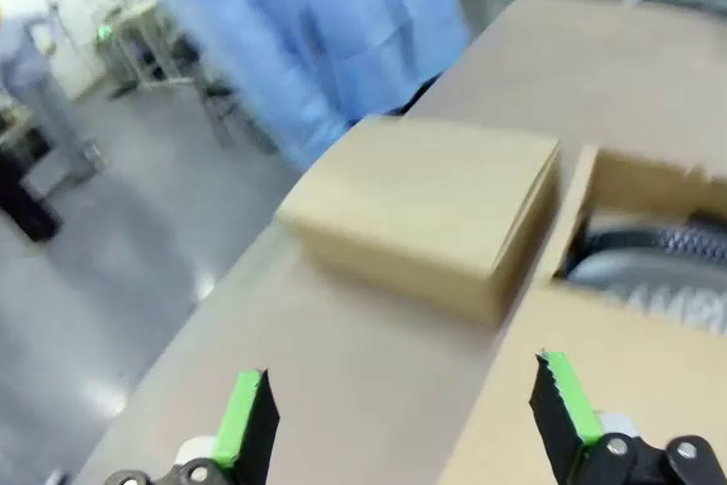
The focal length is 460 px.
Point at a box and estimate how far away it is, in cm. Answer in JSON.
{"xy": [434, 211], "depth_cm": 40.5}
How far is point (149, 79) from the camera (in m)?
3.59
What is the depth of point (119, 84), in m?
3.98
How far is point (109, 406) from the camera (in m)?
1.50
